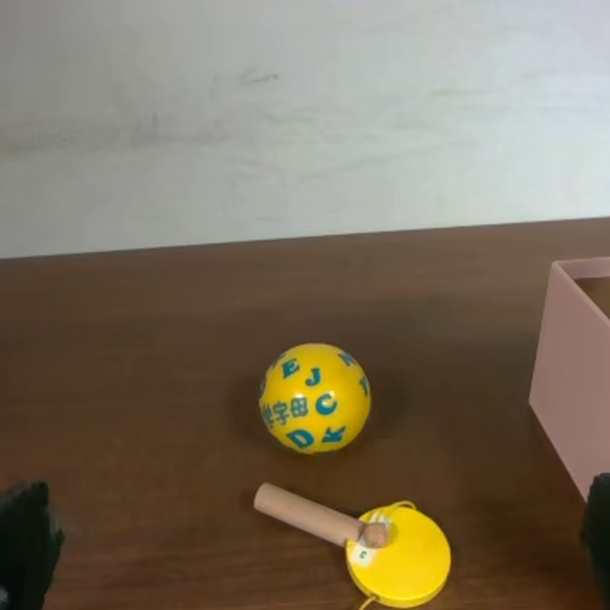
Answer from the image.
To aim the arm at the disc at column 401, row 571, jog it 0.035 m right and 0.149 m down.
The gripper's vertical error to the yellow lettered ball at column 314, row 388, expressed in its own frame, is 0.109 m down.
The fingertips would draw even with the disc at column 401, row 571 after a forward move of 0.106 m.
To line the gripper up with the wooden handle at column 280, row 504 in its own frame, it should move 0.023 m left and 0.144 m down.
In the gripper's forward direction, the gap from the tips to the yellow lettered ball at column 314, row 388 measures 0.198 m.
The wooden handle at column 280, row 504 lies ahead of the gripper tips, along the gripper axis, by 0.143 m.
